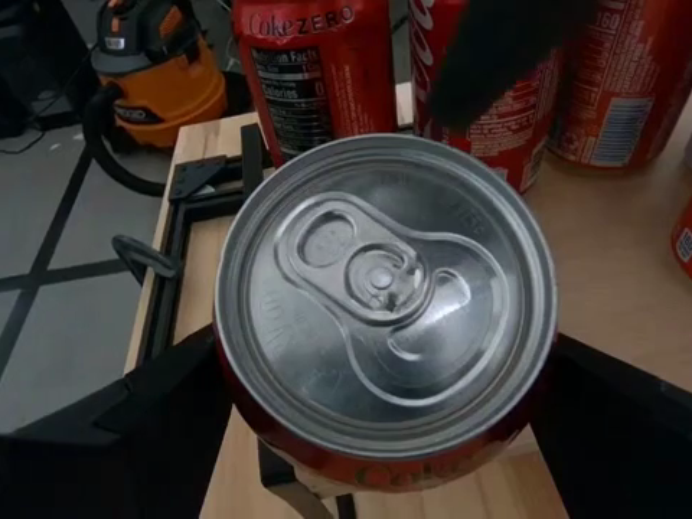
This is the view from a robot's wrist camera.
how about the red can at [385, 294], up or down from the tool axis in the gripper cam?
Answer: up
